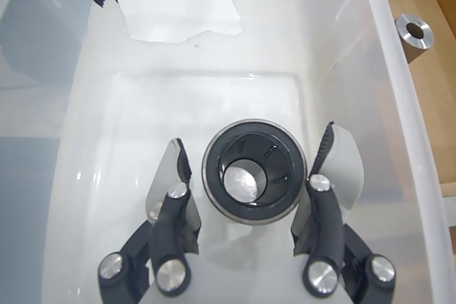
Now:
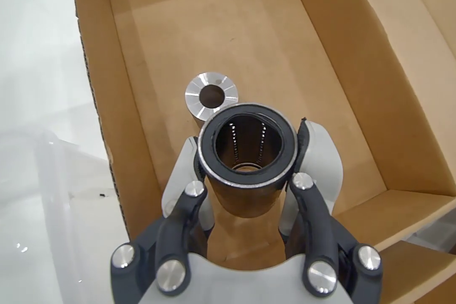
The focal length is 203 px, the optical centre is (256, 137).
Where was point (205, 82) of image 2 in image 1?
[409, 21]
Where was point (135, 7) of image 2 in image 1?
out of view
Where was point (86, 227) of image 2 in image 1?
[254, 117]
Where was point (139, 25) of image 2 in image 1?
out of view
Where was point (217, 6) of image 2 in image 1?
out of view
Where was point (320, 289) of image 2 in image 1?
on the gripper
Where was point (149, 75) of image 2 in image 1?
hidden
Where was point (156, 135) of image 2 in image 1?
hidden
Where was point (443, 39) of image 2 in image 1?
out of view
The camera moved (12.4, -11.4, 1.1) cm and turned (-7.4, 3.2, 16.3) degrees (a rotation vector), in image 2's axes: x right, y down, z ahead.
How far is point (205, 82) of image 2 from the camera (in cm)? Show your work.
Match in image 1: (409, 21)
Lens distortion: too large to triangulate
Depth by eye ≈ 14.3 cm
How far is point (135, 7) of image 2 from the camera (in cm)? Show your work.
Match in image 1: out of view, so can't triangulate
Depth by eye ≈ 20.2 cm
